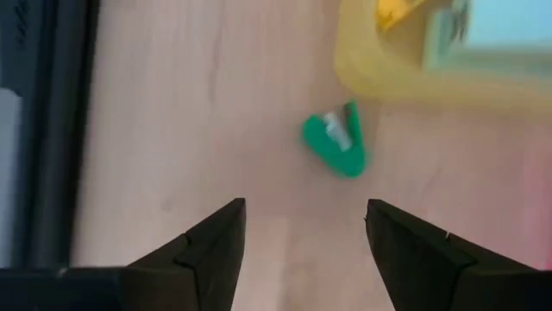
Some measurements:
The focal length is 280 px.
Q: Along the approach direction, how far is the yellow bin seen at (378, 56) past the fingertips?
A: Approx. 62 mm
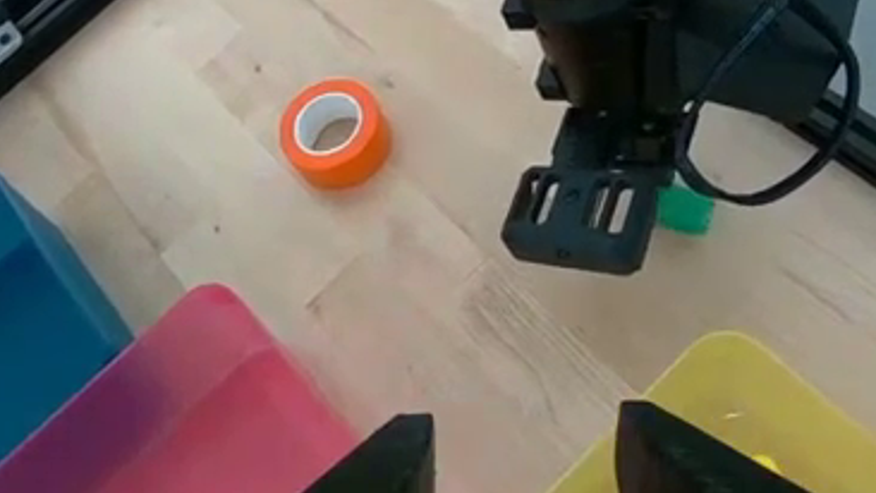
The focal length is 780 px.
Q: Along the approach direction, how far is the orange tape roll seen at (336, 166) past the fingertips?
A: Approx. 346 mm
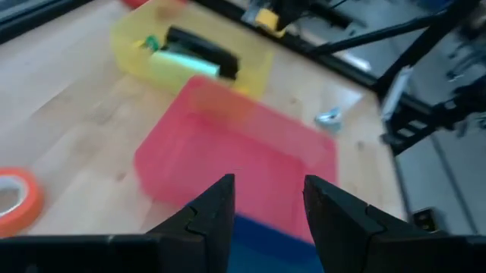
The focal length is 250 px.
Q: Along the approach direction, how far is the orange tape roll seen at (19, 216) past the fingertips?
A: Approx. 90 mm
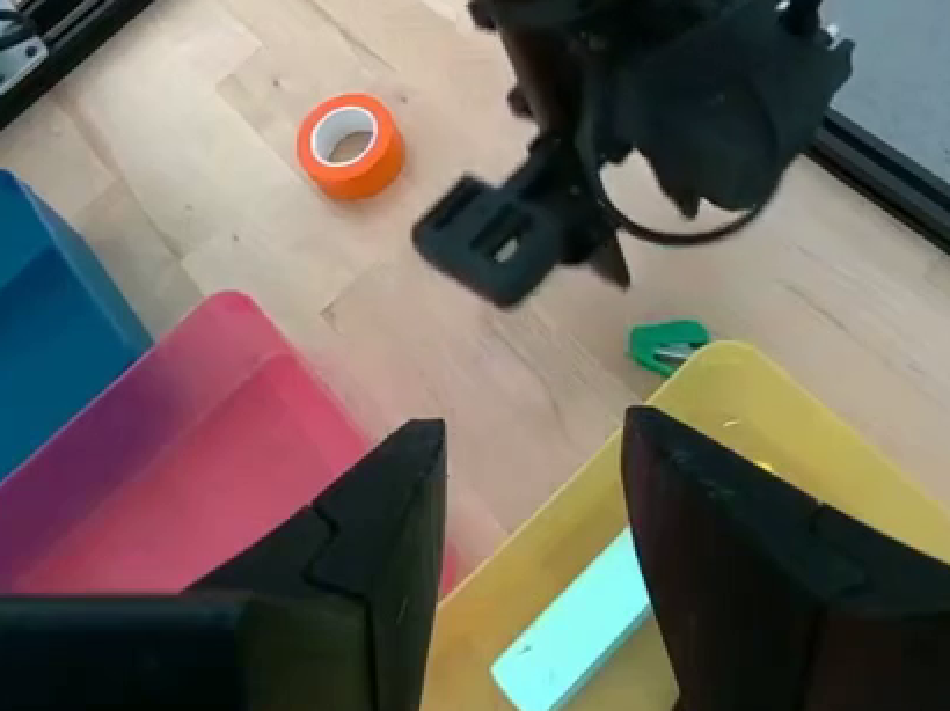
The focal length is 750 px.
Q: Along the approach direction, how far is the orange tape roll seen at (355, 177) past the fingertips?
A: Approx. 346 mm
